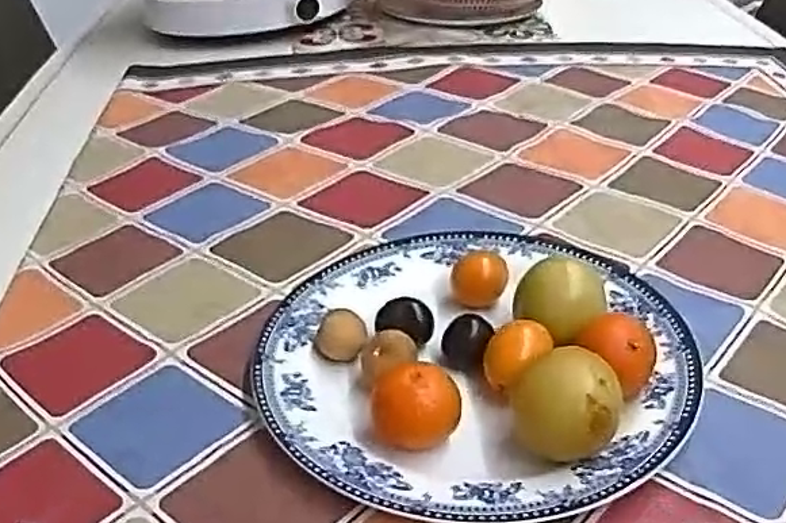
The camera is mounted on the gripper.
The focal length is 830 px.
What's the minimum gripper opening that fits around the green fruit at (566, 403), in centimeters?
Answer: 4.7 cm.
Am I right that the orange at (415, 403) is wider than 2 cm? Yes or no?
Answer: Yes.
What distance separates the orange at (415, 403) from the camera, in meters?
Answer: 0.349 m.
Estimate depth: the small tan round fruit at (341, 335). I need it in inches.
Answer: 15.9 in.
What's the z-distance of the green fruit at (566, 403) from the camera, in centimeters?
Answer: 33.0 cm.
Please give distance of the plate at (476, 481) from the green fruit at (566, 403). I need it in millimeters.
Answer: 50 mm.
